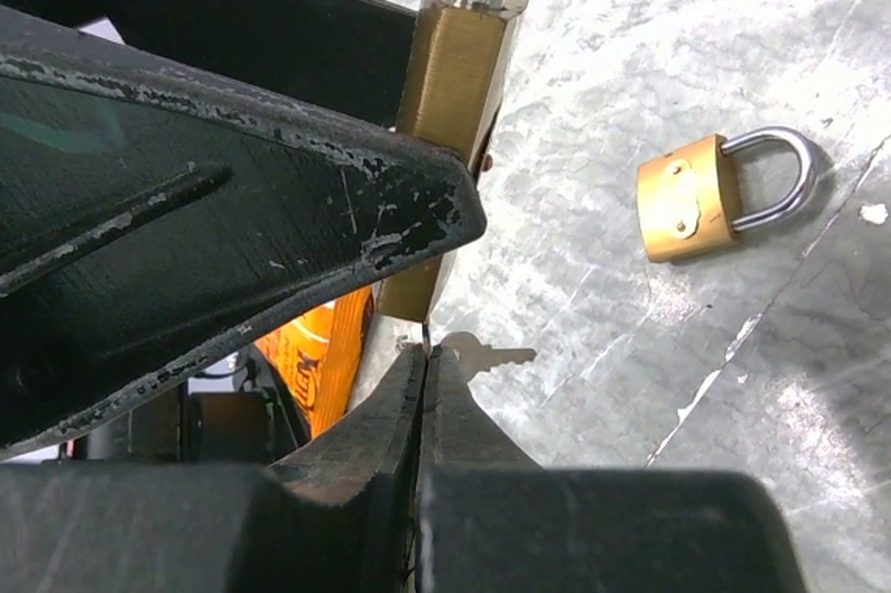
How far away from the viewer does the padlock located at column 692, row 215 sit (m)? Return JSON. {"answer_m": 0.200}
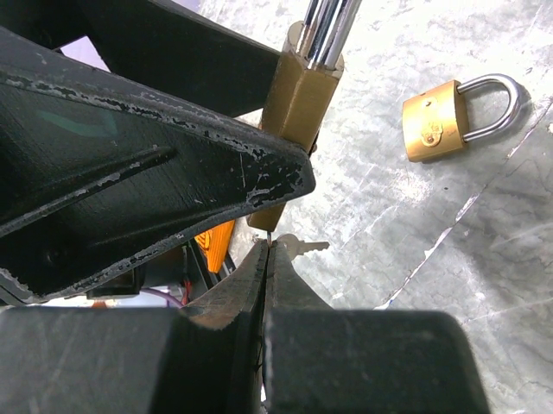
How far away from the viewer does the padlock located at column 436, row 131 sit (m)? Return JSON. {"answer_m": 0.178}
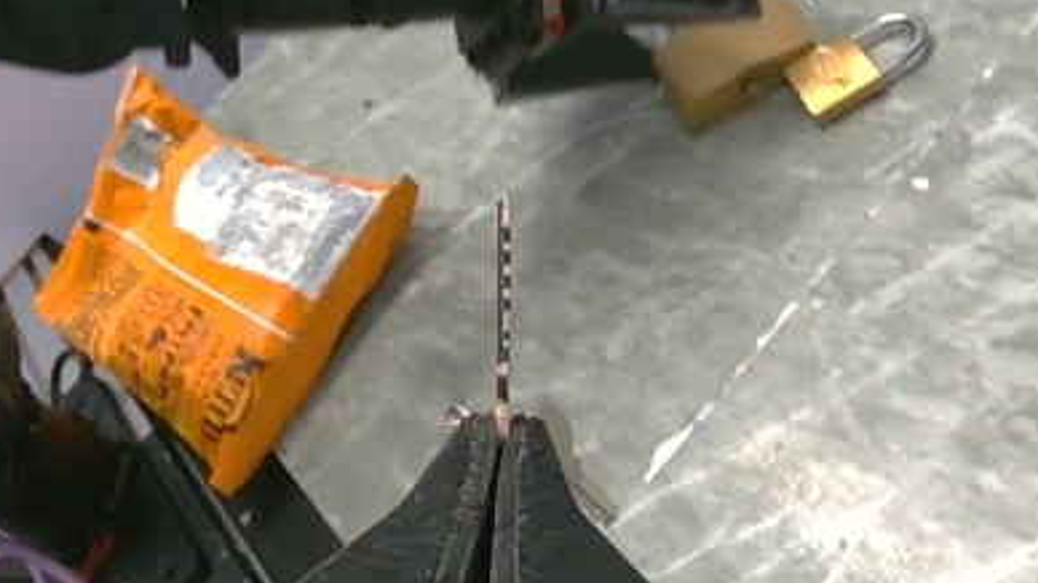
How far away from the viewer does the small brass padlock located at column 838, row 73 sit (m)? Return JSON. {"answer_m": 0.437}
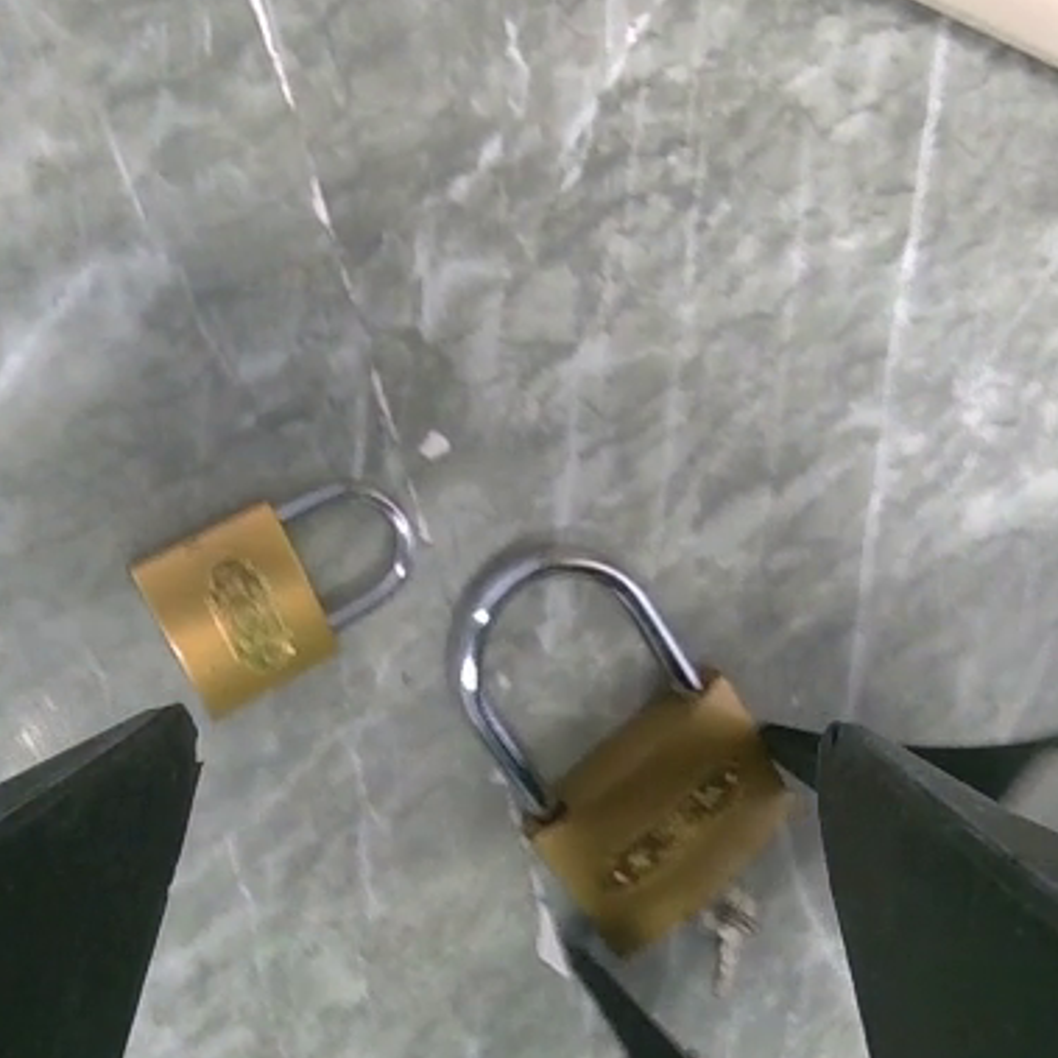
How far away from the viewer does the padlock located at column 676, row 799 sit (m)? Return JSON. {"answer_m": 0.287}
